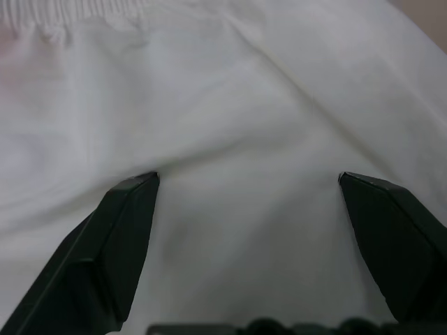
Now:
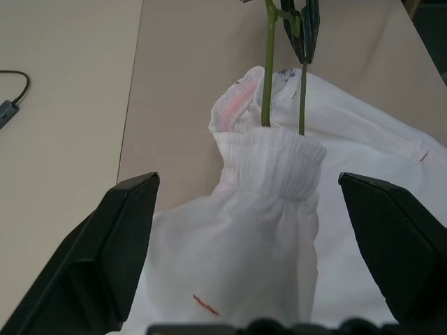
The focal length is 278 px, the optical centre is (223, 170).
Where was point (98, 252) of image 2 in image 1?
on the gripper
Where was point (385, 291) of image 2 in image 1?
on the gripper
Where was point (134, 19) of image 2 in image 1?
out of view
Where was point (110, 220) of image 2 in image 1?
on the gripper
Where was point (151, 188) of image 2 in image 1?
on the gripper
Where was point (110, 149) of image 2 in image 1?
out of view
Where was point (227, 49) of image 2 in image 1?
out of view
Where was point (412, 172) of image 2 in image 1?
hidden
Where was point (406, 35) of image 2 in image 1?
out of view
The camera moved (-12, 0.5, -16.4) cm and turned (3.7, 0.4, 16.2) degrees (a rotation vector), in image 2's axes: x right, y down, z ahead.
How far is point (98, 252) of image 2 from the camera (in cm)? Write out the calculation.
In image 1: it moves with the camera, so can't triangulate
Estimated depth ≈ 6.0 cm
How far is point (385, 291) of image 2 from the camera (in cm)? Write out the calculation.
In image 1: it moves with the camera, so can't triangulate
Estimated depth ≈ 7.6 cm
